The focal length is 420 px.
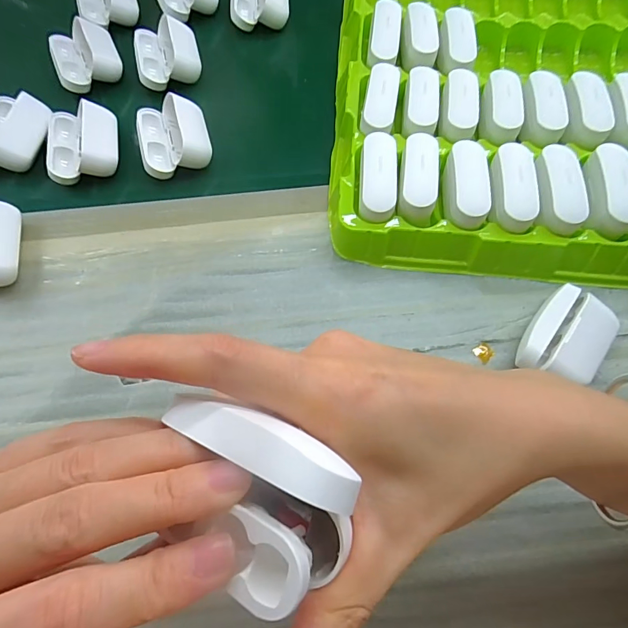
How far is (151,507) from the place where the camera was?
0.104 metres

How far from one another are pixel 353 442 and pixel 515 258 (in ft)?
0.708

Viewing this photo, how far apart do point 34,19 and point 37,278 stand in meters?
0.358

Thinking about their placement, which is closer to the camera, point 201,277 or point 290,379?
point 290,379

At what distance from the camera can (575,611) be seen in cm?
22.2

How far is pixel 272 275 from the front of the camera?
29.5cm

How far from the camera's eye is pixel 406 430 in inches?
4.85

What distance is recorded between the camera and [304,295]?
0.290m

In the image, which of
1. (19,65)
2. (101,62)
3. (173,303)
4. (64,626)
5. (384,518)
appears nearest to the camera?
(64,626)

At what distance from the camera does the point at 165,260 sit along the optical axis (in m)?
0.297

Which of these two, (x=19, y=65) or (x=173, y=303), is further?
(x=19, y=65)

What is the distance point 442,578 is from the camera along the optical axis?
222 mm

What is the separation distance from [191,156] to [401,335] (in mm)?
206

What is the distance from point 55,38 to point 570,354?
480 mm

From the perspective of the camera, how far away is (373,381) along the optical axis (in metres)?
0.127

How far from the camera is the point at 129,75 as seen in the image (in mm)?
377

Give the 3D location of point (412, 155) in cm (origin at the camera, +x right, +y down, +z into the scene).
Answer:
(6.5, -10.5, 28.1)

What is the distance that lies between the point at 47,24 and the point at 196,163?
32.5 cm

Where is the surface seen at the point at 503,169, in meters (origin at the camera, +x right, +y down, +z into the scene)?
(0.124, -0.095, 0.277)

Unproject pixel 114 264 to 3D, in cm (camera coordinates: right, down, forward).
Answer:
(-13.9, -3.4, 29.5)

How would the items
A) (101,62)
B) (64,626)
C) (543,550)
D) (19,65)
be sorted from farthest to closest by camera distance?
(19,65)
(101,62)
(543,550)
(64,626)

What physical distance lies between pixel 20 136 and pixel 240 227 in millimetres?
191

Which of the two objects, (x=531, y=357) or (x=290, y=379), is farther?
(x=531, y=357)
